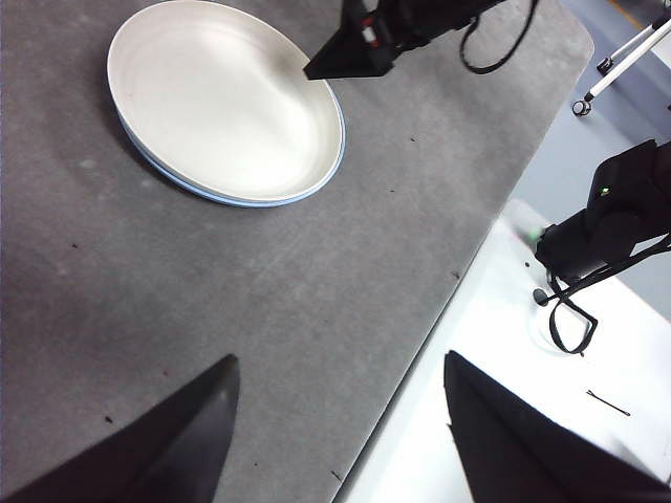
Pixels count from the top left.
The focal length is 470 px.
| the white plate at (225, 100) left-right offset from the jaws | 10.8 cm left |
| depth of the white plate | 43.6 cm |
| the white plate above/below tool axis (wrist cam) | 4.9 cm up |
